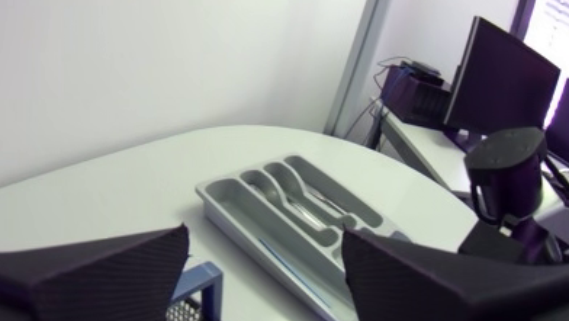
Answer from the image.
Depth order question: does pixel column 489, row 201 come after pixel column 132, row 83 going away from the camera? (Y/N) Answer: N
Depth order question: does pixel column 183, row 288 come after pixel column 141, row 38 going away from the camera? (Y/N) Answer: N
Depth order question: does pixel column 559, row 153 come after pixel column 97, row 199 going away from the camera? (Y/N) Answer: Y
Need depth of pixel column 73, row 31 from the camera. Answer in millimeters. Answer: roughly 472 mm
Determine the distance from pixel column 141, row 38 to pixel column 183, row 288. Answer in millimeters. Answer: roughly 567 mm
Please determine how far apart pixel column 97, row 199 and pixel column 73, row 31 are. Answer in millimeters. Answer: roughly 313 mm
